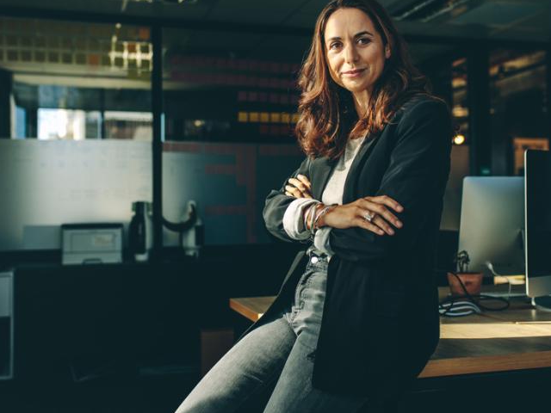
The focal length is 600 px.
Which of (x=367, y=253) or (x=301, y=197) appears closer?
(x=367, y=253)

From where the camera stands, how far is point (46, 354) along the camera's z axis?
160 inches

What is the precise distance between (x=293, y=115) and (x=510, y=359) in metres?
3.53

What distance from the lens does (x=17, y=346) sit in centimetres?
400

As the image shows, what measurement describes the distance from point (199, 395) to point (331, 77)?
835mm

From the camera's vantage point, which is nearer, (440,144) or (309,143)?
(440,144)

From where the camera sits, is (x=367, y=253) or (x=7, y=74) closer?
(x=367, y=253)

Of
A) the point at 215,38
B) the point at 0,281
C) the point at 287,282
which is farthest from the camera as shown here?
the point at 215,38

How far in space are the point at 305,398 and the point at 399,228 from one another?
0.39 m

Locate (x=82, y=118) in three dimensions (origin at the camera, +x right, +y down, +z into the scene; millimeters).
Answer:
(-1383, -631, 4314)

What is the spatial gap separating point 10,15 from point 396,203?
3.87m

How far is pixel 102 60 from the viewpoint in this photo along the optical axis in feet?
14.4

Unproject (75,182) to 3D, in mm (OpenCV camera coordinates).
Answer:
(-1440, -170, 4341)

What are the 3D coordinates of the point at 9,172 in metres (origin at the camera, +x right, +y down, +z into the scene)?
(-1.87, -0.24, 4.23)

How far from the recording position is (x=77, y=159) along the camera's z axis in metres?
4.33

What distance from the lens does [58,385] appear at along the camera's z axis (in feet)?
12.9

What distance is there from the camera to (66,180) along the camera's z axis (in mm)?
4325

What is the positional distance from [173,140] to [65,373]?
5.95ft

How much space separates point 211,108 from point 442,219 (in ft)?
7.73

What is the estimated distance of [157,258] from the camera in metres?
4.41

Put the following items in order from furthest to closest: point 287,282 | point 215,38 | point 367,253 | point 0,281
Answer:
point 215,38 → point 0,281 → point 287,282 → point 367,253

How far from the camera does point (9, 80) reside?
166 inches

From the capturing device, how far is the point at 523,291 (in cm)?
245
